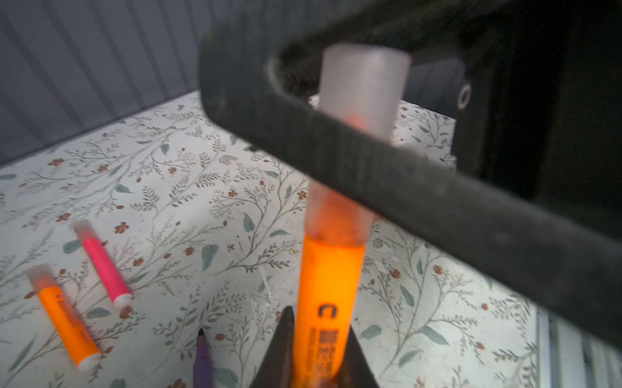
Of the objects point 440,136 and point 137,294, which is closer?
point 137,294

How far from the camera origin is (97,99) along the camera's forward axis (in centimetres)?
42.4

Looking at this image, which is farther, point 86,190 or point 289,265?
point 86,190

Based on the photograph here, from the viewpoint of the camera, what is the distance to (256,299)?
24.1 centimetres

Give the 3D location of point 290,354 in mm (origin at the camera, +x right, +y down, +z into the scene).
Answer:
(-6, 43, 63)

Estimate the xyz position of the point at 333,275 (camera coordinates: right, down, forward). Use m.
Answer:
(0.005, 0.018, 0.051)

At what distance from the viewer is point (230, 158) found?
38.2 cm

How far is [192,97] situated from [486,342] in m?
0.642

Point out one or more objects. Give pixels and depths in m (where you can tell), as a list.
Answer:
- translucent pale-pink pen cap (363,84)
- orange pen (329,285): 0.052 m

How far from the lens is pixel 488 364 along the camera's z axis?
216 millimetres

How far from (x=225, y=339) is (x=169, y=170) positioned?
0.866ft

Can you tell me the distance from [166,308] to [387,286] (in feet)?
0.804

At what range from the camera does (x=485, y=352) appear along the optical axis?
0.730 feet

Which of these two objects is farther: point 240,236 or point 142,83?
point 142,83

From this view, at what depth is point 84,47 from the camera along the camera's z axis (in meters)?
0.380

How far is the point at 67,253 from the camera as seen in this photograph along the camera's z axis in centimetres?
25.9

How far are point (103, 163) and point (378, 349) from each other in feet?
1.538

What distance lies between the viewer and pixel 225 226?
0.970ft
